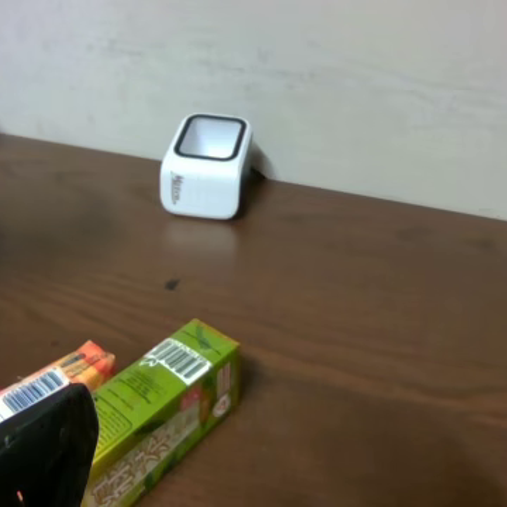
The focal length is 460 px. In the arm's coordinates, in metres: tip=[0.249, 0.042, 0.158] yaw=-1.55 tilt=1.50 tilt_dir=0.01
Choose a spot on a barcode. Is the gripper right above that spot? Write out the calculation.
Barcode: at (26, 392)
Where the gripper would land: below the image
Error right in the image: about -0.134 m
Error up in the image: about 0.095 m
Image right, in the arm's axes = (cos(yaw), sin(yaw)) = (cos(-1.55), sin(-1.55)) = (0.021, -1.000)
Image up, in the arm's axes = (-sin(yaw), cos(yaw)) = (1.000, 0.021)
Move = error right * image right + error up * image up = -0.134 * (0.021, -1.000) + 0.095 * (1.000, 0.021) = (0.092, 0.136) m
Target = tip + move = (0.249, 0.042) + (0.092, 0.136) = (0.341, 0.178) m
Distance to move = sqrt(0.092^2 + 0.136^2) = 0.164 m
Lined up (within 0.02 m)? 0.164 >= 0.02, so no
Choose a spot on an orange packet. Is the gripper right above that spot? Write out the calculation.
Orange packet: at (85, 366)
Where the gripper would land: below the image
Error right in the image: about -0.115 m
Error up in the image: about 0.115 m
Image right, in the arm's axes = (cos(yaw), sin(yaw)) = (cos(-1.55), sin(-1.55)) = (0.021, -1.000)
Image up, in the arm's axes = (-sin(yaw), cos(yaw)) = (1.000, 0.021)
Move = error right * image right + error up * image up = -0.115 * (0.021, -1.000) + 0.115 * (1.000, 0.021) = (0.113, 0.117) m
Target = tip + move = (0.249, 0.042) + (0.113, 0.117) = (0.362, 0.159) m
Distance to move = sqrt(0.113^2 + 0.117^2) = 0.163 m
Lined up (within 0.02 m)? 0.163 >= 0.02, so no
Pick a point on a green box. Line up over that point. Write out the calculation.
Green box: at (166, 400)
Where the gripper would land: below the image
Error right in the image: about -0.065 m
Error up in the image: about 0.092 m
Image right, in the arm's axes = (cos(yaw), sin(yaw)) = (cos(-1.55), sin(-1.55)) = (0.021, -1.000)
Image up, in the arm's axes = (-sin(yaw), cos(yaw)) = (1.000, 0.021)
Move = error right * image right + error up * image up = -0.065 * (0.021, -1.000) + 0.092 * (1.000, 0.021) = (0.091, 0.067) m
Target = tip + move = (0.249, 0.042) + (0.091, 0.067) = (0.340, 0.109) m
Distance to move = sqrt(0.091^2 + 0.067^2) = 0.113 m
Lined up before the move (within 0.02 m)? 0.113 >= 0.02, so no
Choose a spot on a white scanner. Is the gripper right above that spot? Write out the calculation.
White scanner: at (206, 157)
Where the gripper would land: below the image
Error right in the image: about -0.114 m
Error up in the image: about 0.408 m
Image right, in the arm's axes = (cos(yaw), sin(yaw)) = (cos(-1.55), sin(-1.55)) = (0.021, -1.000)
Image up, in the arm's axes = (-sin(yaw), cos(yaw)) = (1.000, 0.021)
Move = error right * image right + error up * image up = -0.114 * (0.021, -1.000) + 0.408 * (1.000, 0.021) = (0.406, 0.123) m
Target = tip + move = (0.249, 0.042) + (0.406, 0.123) = (0.655, 0.165) m
Distance to move = sqrt(0.406^2 + 0.123^2) = 0.424 m
Lined up (within 0.02 m)? 0.424 >= 0.02, so no
